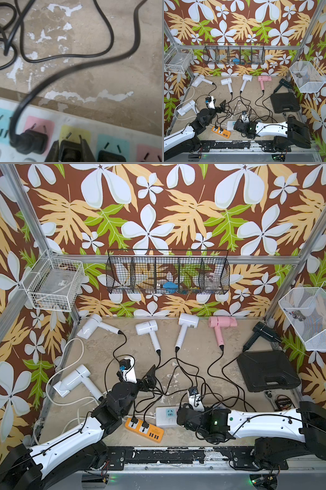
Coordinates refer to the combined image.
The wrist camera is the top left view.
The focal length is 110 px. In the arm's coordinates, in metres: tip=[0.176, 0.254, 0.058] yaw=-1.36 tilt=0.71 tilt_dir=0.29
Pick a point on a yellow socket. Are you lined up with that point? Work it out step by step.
Yellow socket: pixel (75, 131)
Spot straight below the gripper: (69, 146)
Error right in the image ≈ 0.005 m
Error up in the image ≈ 0.010 m
Image right, in the arm's axes = (cos(yaw), sin(yaw)) = (cos(-1.36), sin(-1.36)) = (0.209, -0.978)
Image up, in the arm's axes = (-sin(yaw), cos(yaw)) = (0.978, 0.209)
Move = error right × image right + error up × image up = 0.005 × (0.209, -0.978) + 0.010 × (0.978, 0.209) = (0.011, -0.003) m
Target = tip + move = (0.176, 0.254) + (0.011, -0.003) = (0.187, 0.251) m
Length of the move = √(0.011² + (-0.003)²) = 0.011 m
Lined up (within 0.02 m)? 0.011 < 0.02, so yes
